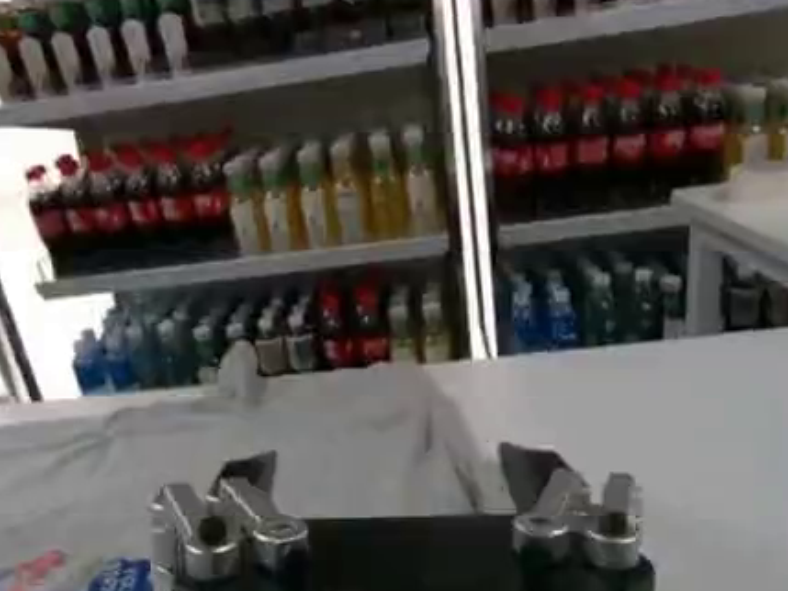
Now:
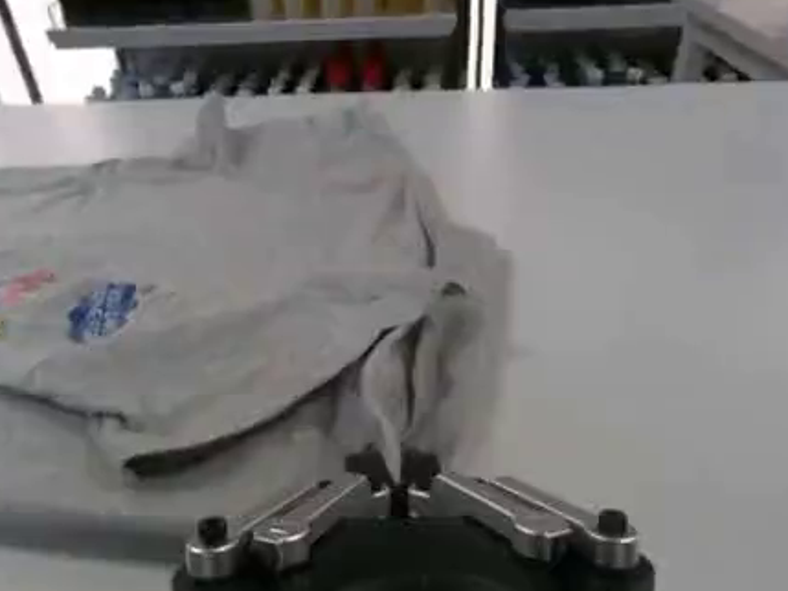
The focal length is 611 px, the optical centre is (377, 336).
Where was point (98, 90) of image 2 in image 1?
[87, 333]
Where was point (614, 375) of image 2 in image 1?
out of view
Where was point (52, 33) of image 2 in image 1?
[41, 286]
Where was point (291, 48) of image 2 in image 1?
[283, 279]
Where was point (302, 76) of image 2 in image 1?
[295, 303]
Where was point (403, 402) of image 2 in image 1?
out of view
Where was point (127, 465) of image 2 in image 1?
out of view
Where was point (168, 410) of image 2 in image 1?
out of view
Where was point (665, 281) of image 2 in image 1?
out of view
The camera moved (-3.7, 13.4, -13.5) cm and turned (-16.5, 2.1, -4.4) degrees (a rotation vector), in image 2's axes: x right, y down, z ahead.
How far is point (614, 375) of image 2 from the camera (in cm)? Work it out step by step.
Same point in image 1: out of view, so can't triangulate
Estimated depth ~ 28.5 cm
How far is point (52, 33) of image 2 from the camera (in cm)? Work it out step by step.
Same point in image 1: (41, 286)
Lens distortion: small
With the camera's turn undone = (41, 286) rotated by (16.5, -2.1, 4.4) degrees = (-4, 66)
Disparity in x = -4 - 52 = -56 px
Pixels from centre = -4 - 377 = -381 px
Depth = (focal length * move right - pixels from centre * move ahead) / disparity = (611 * (-3.7) - (-381) * (-13.5)) / (-56) = (-2260.7 - 5143.5) / (-56) = -7404.2 / (-56) = 132.2 cm
